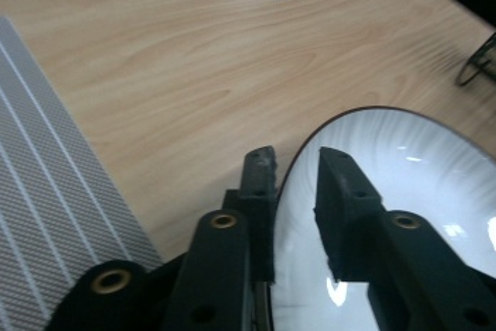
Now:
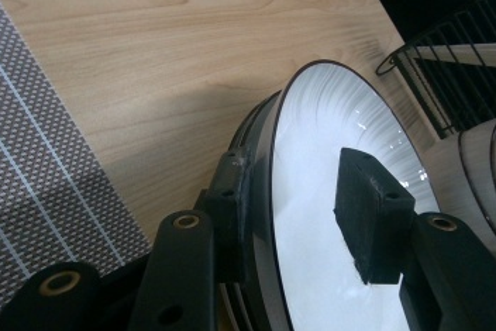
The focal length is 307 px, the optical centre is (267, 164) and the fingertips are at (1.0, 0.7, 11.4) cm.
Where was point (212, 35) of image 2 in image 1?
[254, 113]
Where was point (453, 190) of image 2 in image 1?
out of view
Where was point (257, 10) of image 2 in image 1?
[299, 72]
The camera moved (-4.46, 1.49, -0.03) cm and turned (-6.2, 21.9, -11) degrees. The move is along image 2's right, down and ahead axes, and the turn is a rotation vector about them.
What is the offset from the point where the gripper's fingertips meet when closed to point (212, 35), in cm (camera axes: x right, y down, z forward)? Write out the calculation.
Same point in image 1: (254, 113)
Lens distortion: small
Without the rotation = (254, 113) rotated by (6.2, -21.9, 11) degrees = (142, 58)
Parallax in x = 142 - 212 = -70 px
Pixels from centre = 142 - 267 = -125 px
Depth = (focal length * move right - pixels from centre * move ahead) / parallax = (307 * (-4.46) - (-125) * (-0.03)) / (-70) = (-1369.22 - 3.75) / (-70) = -1372.97 / (-70) = 19.6 cm
Right of the camera = (x - centre x) * depth / focal length = (212 - 267) * 19.6 / 307 = -3.5 cm
Down from the camera = (y - centre y) * depth / focal length = (35 - 164) * 19.6 / 307 = -8.2 cm
From the fingertips = (right, down, depth) - fingertips = (-3.5, -8.2, 19.6) - (1.0, 0.7, 11.4) = (-4.5, -8.9, 8.2) cm
Is that point where the fingertips would close? no
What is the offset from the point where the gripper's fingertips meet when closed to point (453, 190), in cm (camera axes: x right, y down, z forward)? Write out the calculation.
Same point in image 1: out of view, so can't triangulate
Depth by eye ~ 23.2 cm
Right of the camera = (x - centre x) * depth / focal length = (453 - 267) * 23.2 / 307 = 14.1 cm
Down from the camera = (y - centre y) * depth / focal length = (190 - 164) * 23.2 / 307 = 2.0 cm
From the fingertips = (right, down, depth) - fingertips = (14.1, 2.0, 23.2) - (1.0, 0.7, 11.4) = (13.1, 1.3, 11.8) cm
Is that point where the fingertips would close? no
